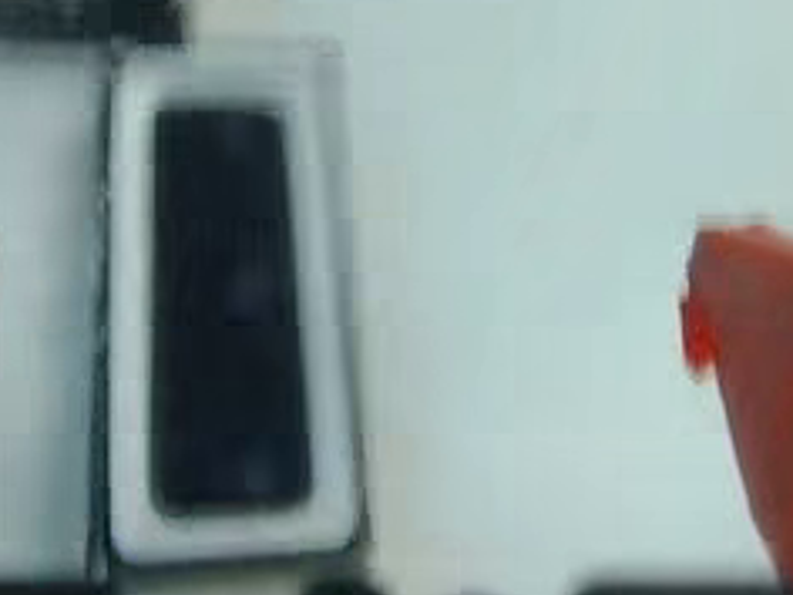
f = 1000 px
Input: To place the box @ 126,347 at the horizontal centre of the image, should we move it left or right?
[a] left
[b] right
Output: b
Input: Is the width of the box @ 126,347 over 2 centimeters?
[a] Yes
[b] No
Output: a
